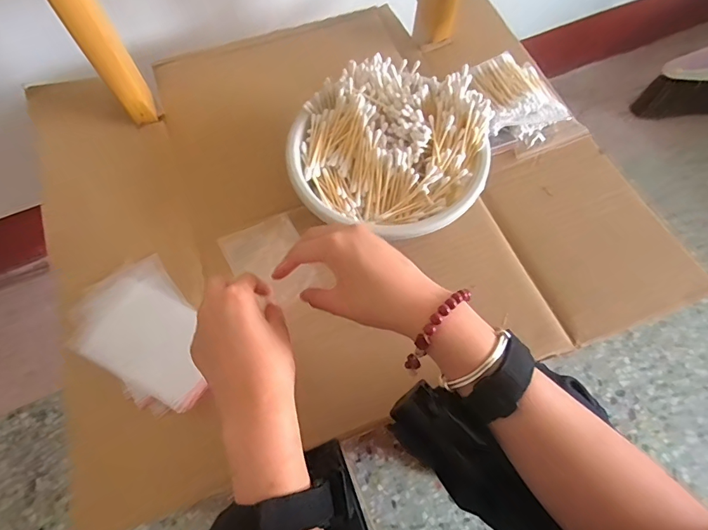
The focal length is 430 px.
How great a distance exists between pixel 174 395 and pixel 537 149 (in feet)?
1.505

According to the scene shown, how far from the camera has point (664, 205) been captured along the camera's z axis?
1.051 m

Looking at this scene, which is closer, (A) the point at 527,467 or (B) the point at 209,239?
(A) the point at 527,467

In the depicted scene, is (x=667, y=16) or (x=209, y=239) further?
(x=667, y=16)

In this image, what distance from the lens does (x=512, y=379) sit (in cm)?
27.4

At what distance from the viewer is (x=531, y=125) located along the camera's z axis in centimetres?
48.7

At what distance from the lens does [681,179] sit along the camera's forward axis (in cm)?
104.1

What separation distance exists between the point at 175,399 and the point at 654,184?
46.41 inches

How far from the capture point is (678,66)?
3.339 ft

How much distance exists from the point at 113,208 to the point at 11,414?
62.1 cm

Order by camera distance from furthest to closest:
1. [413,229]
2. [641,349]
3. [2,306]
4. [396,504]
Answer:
[2,306] → [641,349] → [396,504] → [413,229]

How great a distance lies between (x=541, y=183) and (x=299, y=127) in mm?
272

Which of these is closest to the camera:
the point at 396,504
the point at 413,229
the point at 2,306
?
the point at 413,229

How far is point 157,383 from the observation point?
376mm

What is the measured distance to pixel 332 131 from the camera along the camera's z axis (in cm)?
44.0

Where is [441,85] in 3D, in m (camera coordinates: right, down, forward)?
(0.091, -0.187, 0.447)

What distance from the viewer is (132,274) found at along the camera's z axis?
431 mm

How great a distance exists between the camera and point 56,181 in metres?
0.469

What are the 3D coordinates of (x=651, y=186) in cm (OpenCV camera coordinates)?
(74.2, -19.7, 107.2)

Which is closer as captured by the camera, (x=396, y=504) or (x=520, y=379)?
(x=520, y=379)

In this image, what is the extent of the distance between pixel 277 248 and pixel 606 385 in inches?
28.23

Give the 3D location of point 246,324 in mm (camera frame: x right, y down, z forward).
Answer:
(-75, 41, 299)

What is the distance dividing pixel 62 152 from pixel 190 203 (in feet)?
0.506
